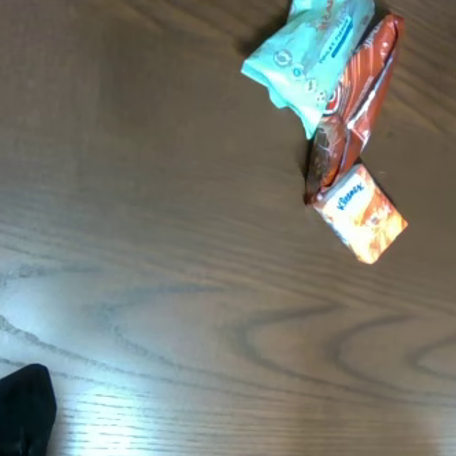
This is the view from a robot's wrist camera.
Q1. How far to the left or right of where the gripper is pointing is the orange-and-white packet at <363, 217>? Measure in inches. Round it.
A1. right: 3in

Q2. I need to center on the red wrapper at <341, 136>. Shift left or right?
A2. right

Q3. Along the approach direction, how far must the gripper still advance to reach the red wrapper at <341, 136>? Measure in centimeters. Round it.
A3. 29cm

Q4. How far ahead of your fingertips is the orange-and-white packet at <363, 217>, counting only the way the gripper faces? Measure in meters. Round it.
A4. 0.27m

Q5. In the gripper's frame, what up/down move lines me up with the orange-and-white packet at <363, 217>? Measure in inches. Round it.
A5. down: 3in

